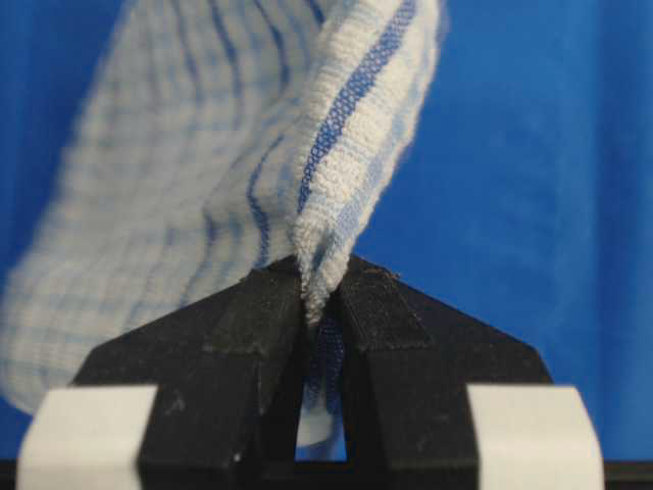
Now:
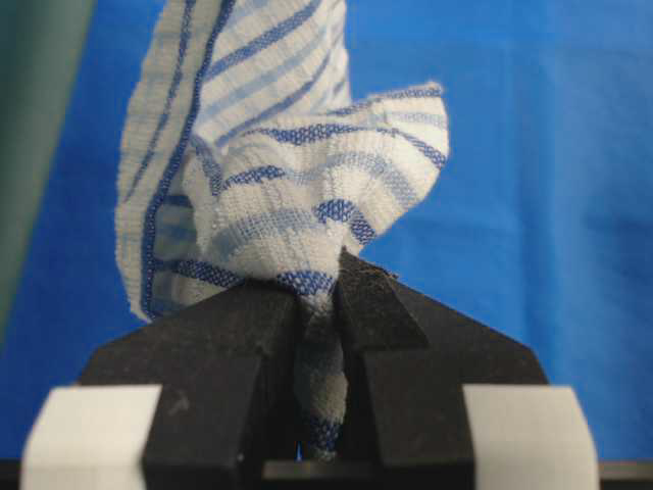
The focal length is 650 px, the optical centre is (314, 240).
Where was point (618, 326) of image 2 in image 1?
out of view
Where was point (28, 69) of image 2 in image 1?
out of view
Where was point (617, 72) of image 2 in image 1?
out of view
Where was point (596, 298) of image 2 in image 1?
out of view
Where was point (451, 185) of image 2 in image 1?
out of view
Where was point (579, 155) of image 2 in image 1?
out of view
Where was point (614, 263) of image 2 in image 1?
out of view
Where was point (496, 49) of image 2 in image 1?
out of view
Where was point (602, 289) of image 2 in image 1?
out of view
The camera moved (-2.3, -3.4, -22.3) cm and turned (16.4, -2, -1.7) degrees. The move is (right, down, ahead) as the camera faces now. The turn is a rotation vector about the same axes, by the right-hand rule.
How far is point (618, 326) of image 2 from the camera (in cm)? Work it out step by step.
In image 1: out of view, so can't triangulate
Depth by eye ≈ 52.3 cm
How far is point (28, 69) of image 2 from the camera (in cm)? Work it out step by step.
In image 1: out of view, so can't triangulate
Depth by eye ≈ 62.6 cm
